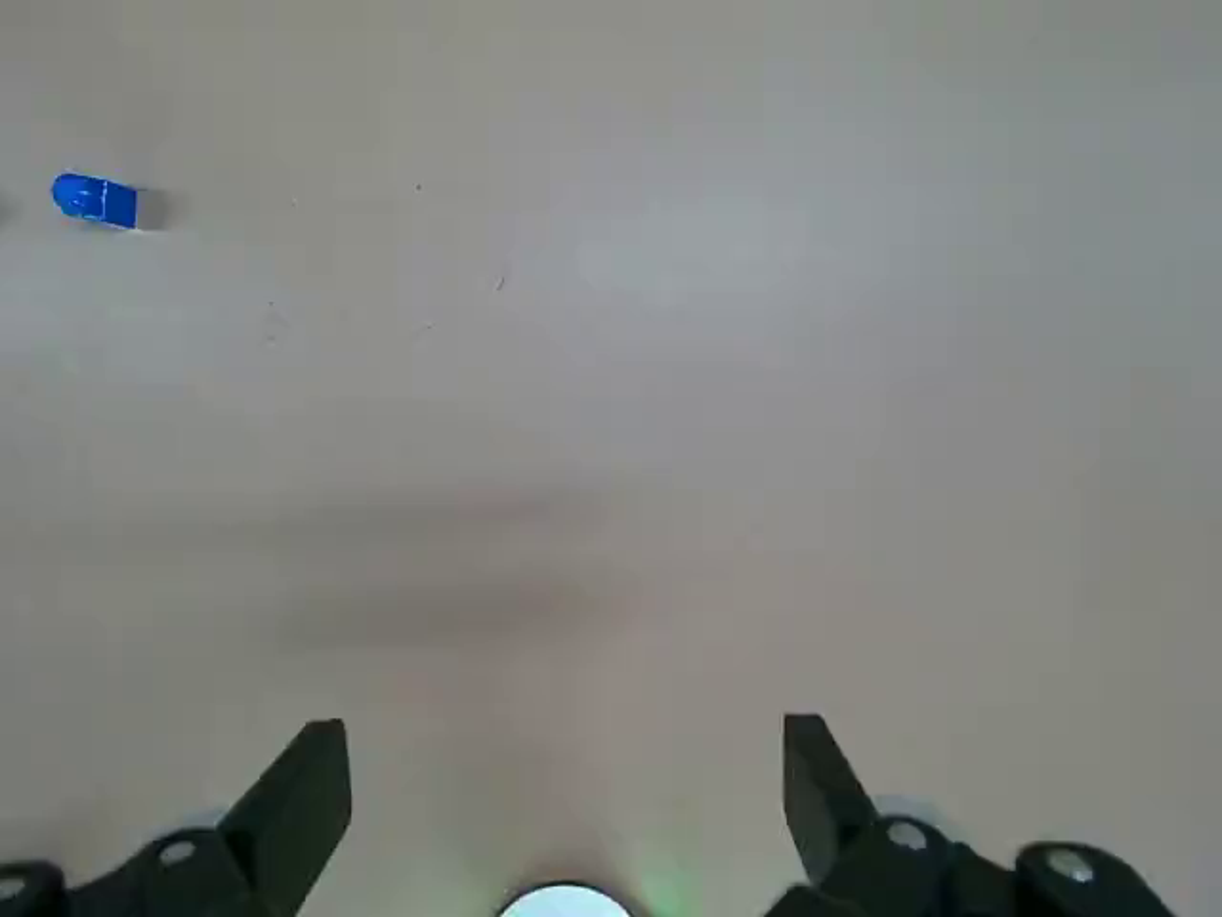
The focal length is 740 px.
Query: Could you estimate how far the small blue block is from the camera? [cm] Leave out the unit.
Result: 54.9
